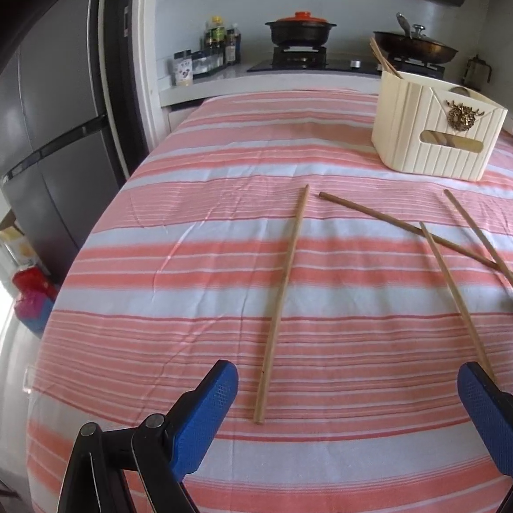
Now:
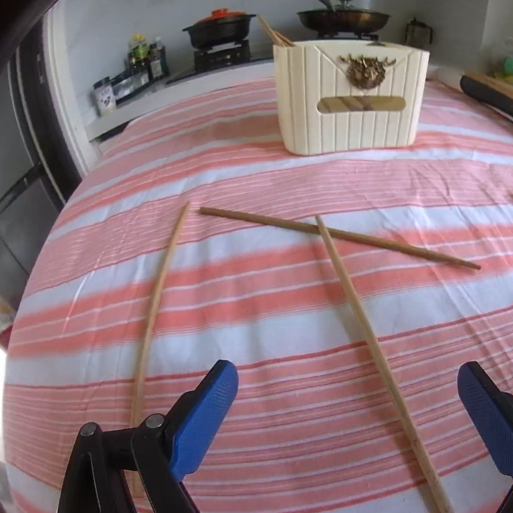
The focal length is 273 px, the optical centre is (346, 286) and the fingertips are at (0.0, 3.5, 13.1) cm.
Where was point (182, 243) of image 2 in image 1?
[307, 218]
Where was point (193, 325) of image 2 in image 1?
[328, 282]
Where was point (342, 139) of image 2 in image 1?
[431, 165]
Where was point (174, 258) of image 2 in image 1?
[302, 228]
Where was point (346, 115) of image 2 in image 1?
[438, 147]
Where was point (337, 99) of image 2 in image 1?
[431, 133]
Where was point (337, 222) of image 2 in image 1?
[434, 230]
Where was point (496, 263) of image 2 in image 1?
out of view
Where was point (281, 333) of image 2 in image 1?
[402, 298]
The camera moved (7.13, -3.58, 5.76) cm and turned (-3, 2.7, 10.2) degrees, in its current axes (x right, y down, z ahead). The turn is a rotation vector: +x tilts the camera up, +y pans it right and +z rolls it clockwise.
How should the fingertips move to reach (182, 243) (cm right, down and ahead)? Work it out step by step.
Match in image 1: (307, 218)
Lens distortion: too large to triangulate
Estimated depth: about 19.1 cm
Right of the camera: about -13.3 cm
Down from the camera: about -3.5 cm
Offset = (right, down, depth) - fingertips = (-13.3, -3.5, 19.1) - (0.0, 3.5, 13.1) = (-13.3, -7.0, 6.0) cm
Is that point where the fingertips would close? no
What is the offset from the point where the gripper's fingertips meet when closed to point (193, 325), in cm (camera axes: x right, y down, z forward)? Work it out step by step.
Match in image 1: (328, 282)
Lens distortion: too large to triangulate
Estimated depth: about 15.2 cm
Right of the camera: about -9.7 cm
Down from the camera: about 2.5 cm
Offset = (right, down, depth) - fingertips = (-9.7, 2.5, 15.2) - (0.0, 3.5, 13.1) = (-9.7, -1.0, 2.1) cm
Is that point where the fingertips would close? no
